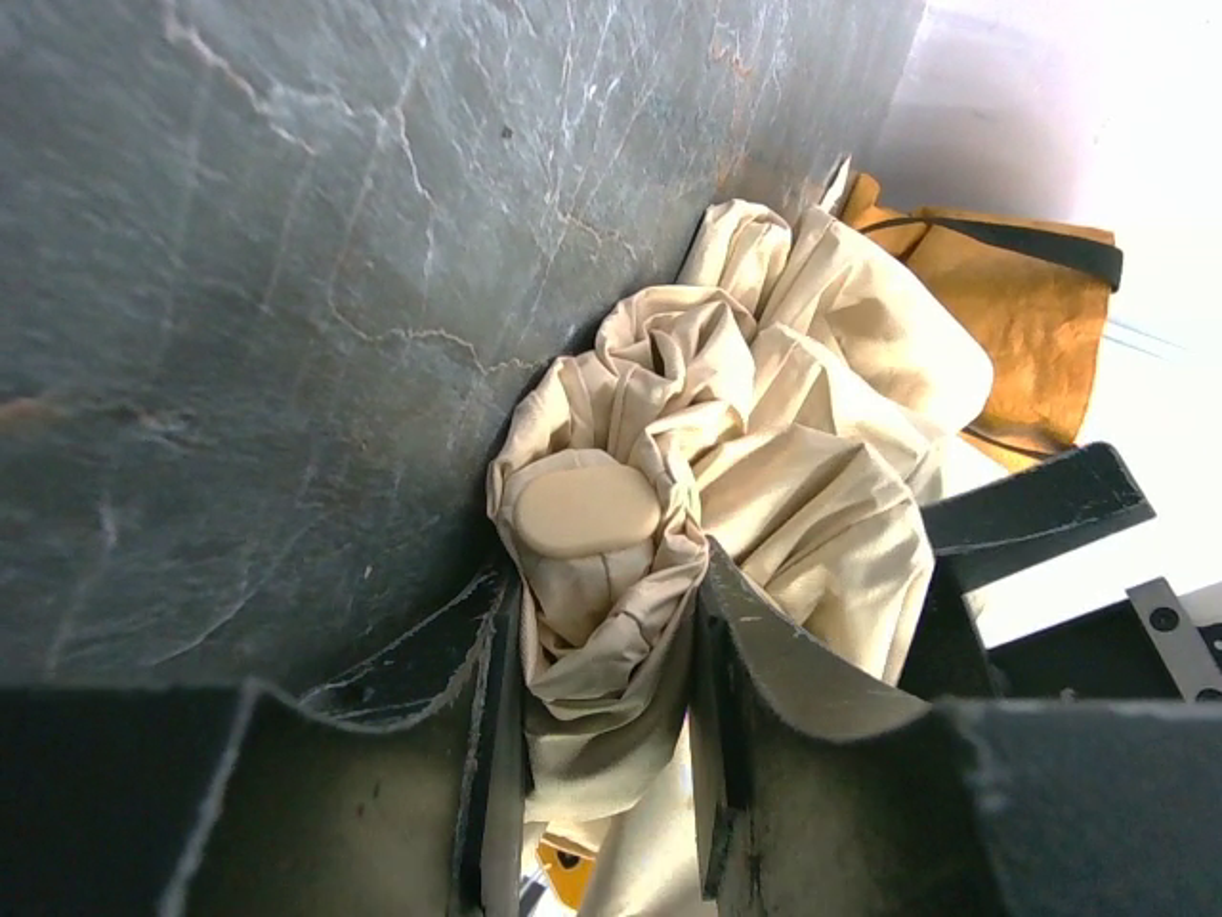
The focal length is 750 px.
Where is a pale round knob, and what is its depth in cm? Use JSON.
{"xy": [575, 511], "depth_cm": 11.5}
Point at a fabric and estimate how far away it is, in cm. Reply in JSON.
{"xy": [787, 390], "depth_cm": 16.0}
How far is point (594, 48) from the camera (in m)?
0.094
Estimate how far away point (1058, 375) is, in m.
0.563
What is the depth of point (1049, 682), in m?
0.196
